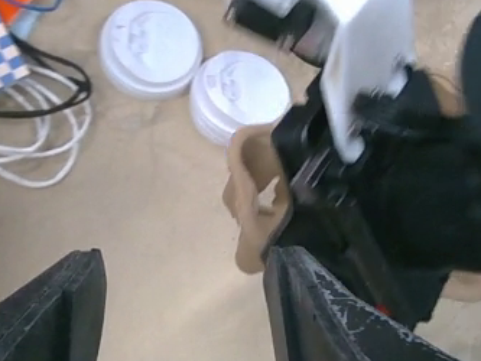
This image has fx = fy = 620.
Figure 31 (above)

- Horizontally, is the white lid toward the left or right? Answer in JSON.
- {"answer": "left"}
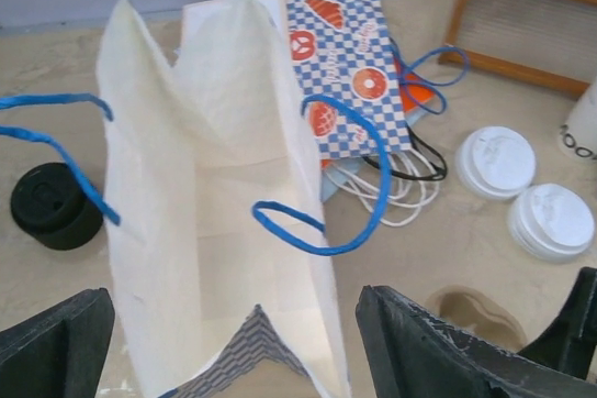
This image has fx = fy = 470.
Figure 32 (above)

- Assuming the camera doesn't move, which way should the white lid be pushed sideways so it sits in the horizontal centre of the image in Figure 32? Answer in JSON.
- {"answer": "left"}
